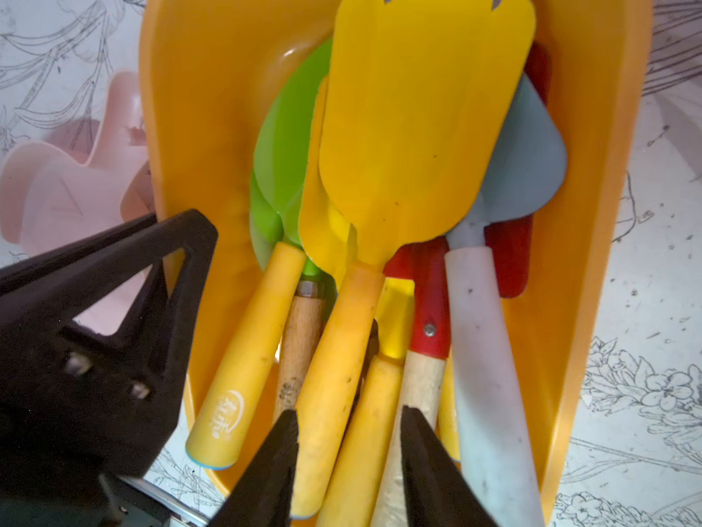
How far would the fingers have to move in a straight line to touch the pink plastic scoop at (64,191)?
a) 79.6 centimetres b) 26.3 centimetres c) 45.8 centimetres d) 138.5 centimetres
b
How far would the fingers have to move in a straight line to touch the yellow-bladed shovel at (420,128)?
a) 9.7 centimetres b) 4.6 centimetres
a
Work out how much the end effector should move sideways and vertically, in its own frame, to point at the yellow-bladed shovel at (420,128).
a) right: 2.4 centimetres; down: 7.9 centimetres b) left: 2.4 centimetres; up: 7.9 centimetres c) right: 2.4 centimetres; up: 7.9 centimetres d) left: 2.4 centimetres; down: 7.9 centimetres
c
